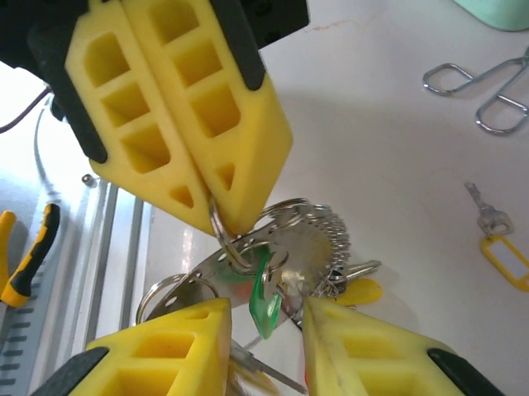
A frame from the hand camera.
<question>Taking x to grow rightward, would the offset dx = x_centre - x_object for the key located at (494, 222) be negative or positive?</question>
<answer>negative</answer>
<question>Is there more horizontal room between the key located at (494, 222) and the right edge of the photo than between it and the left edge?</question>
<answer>no</answer>
